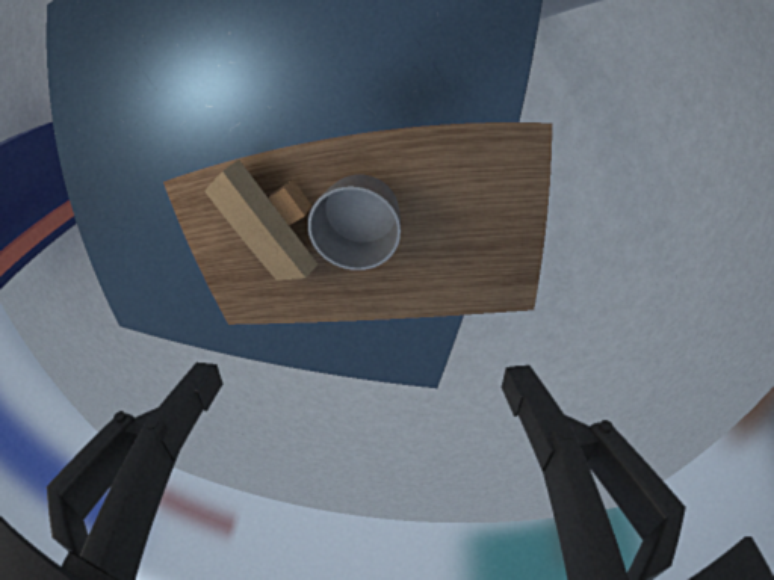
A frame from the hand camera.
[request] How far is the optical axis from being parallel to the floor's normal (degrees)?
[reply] 38 degrees
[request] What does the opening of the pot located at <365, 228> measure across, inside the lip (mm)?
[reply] 97 mm
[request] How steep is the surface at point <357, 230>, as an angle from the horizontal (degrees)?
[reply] 0 degrees
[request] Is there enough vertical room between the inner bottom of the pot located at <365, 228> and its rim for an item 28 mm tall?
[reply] Yes
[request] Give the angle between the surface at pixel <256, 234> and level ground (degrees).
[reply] 29 degrees
